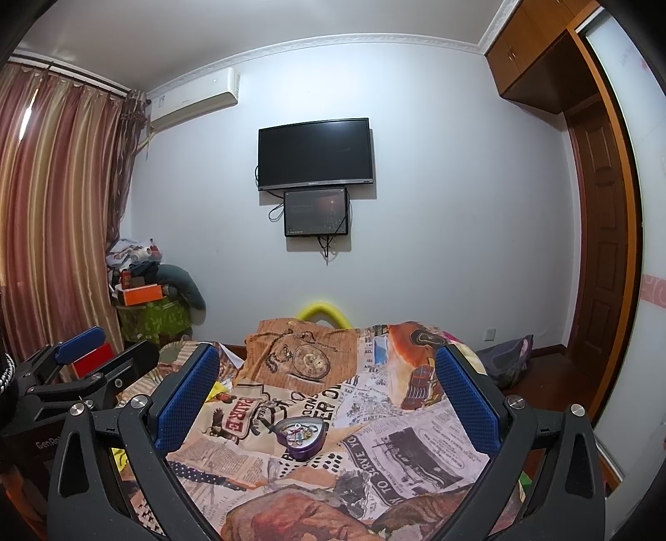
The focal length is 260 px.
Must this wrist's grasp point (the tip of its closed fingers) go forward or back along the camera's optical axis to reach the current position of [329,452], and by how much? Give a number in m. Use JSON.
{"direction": "forward", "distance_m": 0.241}

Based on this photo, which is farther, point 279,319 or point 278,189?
point 278,189

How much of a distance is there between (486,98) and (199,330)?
9.482 feet

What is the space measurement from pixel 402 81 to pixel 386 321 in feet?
5.572

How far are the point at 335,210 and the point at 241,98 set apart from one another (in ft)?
3.879

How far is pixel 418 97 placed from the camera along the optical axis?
1372 millimetres

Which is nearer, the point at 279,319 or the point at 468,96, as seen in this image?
the point at 279,319

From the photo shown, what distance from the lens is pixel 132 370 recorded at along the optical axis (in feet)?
0.345

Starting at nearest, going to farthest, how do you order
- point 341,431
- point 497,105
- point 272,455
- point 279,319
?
1. point 272,455
2. point 341,431
3. point 279,319
4. point 497,105

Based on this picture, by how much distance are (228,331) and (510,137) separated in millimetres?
2574

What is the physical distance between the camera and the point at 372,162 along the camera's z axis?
144.4 centimetres

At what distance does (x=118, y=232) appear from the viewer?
1.701 m

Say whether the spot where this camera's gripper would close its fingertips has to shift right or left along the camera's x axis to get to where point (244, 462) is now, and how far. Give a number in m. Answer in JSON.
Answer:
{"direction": "left", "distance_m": 0.148}

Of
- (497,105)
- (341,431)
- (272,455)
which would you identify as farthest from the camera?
(497,105)

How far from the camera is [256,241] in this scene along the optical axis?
5.564 ft

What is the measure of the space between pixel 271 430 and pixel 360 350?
0.528m

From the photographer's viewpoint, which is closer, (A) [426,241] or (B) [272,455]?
(B) [272,455]

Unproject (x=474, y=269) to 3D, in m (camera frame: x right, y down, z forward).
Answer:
(0.997, -0.039, 1.506)

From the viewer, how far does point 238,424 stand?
472 mm

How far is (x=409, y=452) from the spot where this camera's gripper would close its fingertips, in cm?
39.0

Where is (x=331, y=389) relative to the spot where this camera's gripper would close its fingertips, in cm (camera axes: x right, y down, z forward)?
(1.6, 25.0, 47.4)

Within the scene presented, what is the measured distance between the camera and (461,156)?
55.17 inches

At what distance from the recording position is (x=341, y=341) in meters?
0.972

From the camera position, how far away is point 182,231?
177.2 centimetres

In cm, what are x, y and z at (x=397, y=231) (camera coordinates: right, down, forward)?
(45.5, -27.4, 154.9)

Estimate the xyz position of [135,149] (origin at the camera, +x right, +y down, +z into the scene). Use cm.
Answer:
(-174.3, -116.1, 167.1)

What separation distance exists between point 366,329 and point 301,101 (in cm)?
154.4
